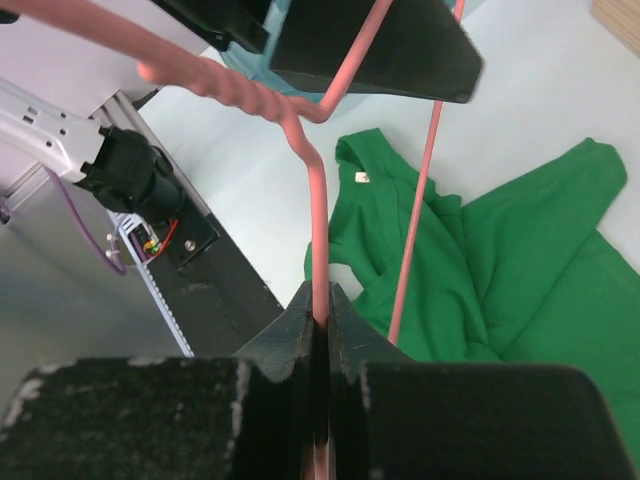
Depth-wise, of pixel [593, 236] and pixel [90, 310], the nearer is pixel [593, 236].
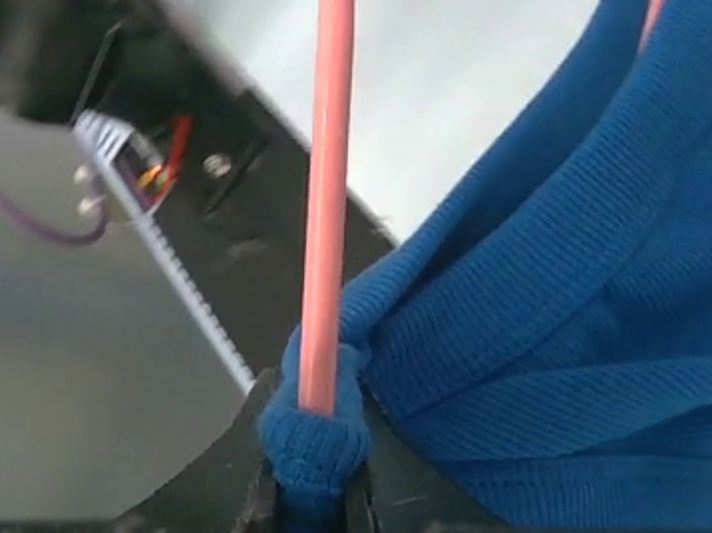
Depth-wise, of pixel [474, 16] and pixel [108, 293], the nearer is pixel [474, 16].
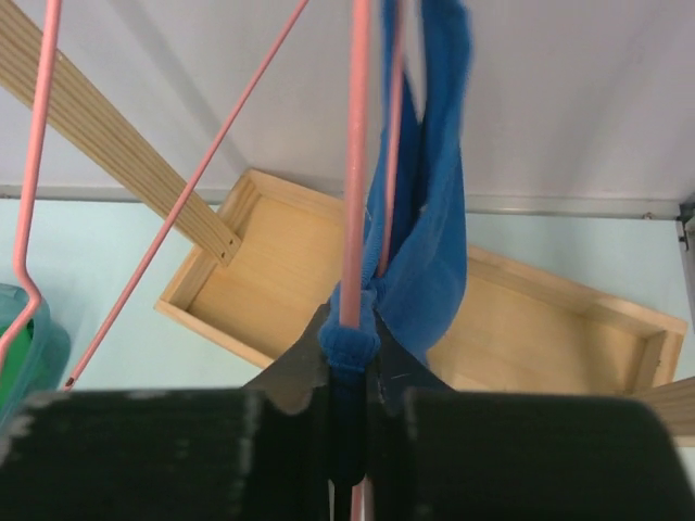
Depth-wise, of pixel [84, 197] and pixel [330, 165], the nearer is pixel [330, 165].
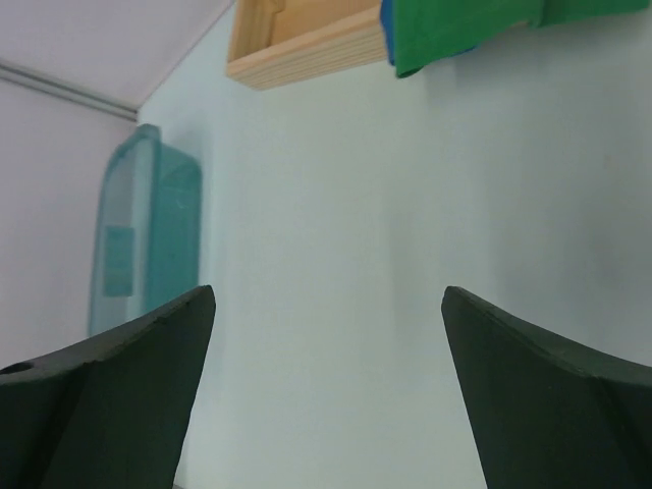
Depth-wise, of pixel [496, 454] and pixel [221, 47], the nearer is pixel [496, 454].
